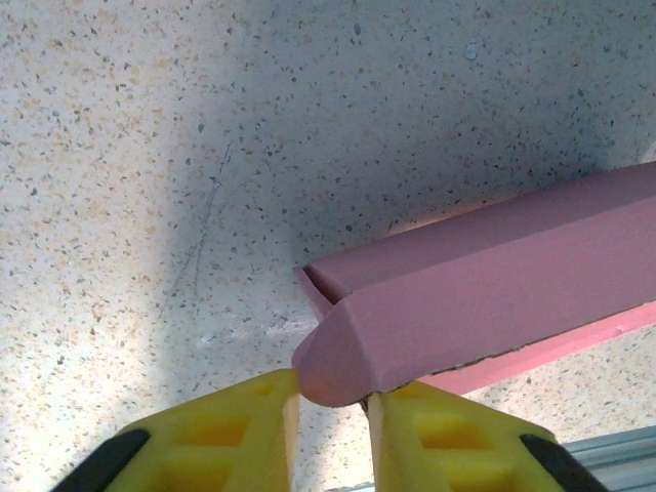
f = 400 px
Q1. Depth-wise, the surface at (616, 274) or the surface at (274, 415): which comes first?
A1. The surface at (274, 415)

Q2. Please give distance of the surface at (42, 99) from the surface at (100, 134).
A2. About 30 mm

Q3. From the camera, how far is the surface at (265, 408)?
A3. About 71 mm

Q4. How far apart, point to point, are the surface at (265, 408) and the surface at (274, 415)?
A4. About 3 mm

Q5. I need the actual distance from the surface at (163, 429) to the surface at (616, 274), not the on-screen one.
A5. About 97 mm

Q6. Tell me whether the surface at (100, 134) is closer to the camera than the surface at (163, 429). Answer yes or no.
A6. No

Q7. Between the surface at (42, 99) and the surface at (502, 268), which is further from where the shot was taken?
A7. The surface at (42, 99)

